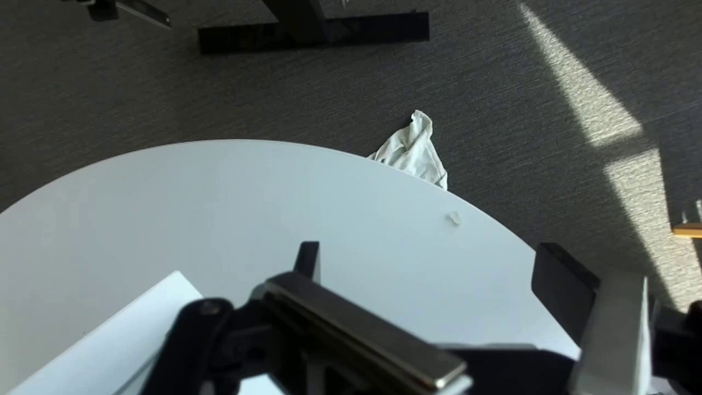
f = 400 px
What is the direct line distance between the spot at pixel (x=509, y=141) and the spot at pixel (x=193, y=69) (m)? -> approx 0.921 metres
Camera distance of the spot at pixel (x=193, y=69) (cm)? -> Approximately 114.6 centimetres.
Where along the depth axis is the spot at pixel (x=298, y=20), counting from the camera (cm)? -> 84.5 centimetres, roughly.
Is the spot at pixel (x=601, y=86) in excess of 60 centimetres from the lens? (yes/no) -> Yes.
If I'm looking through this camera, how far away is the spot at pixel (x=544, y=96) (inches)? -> Around 44.1 inches.
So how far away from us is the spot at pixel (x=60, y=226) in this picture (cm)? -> The camera is 47.3 centimetres from the spot at pixel (x=60, y=226).
